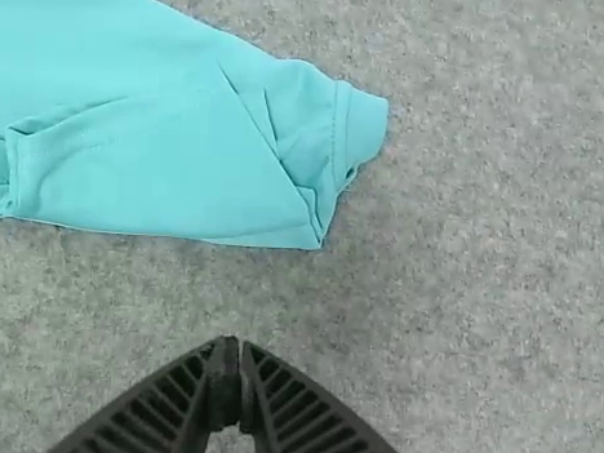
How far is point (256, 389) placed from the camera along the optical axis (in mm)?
117

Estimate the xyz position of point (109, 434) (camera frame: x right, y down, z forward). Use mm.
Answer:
(-33, 35, 96)

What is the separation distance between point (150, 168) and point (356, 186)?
121mm

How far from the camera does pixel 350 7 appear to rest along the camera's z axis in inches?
14.40

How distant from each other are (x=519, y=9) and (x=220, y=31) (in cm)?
21.8

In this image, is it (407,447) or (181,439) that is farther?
(407,447)

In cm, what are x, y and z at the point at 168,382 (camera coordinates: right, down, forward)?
(-2.7, 3.1, 11.4)

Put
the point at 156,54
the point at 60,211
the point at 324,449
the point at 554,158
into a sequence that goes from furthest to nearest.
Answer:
the point at 554,158, the point at 156,54, the point at 60,211, the point at 324,449

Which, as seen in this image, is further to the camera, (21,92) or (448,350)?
(448,350)

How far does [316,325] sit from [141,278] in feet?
0.319

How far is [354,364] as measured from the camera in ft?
1.046

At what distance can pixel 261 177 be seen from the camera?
0.304 meters

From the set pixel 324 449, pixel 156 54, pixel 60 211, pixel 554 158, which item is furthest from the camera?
pixel 554 158

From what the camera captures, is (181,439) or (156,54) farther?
(156,54)

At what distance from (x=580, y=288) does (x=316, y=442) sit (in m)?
0.341

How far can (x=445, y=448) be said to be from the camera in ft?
1.079

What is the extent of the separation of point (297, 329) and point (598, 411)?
0.683 ft

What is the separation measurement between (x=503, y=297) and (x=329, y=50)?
18.4 centimetres

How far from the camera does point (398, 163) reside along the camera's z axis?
35.6 cm

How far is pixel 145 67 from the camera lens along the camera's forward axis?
0.998 ft

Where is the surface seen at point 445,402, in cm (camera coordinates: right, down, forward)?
(8.3, 10.1, 33.5)

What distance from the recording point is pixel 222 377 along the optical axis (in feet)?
0.394

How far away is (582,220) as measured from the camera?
1.309 feet
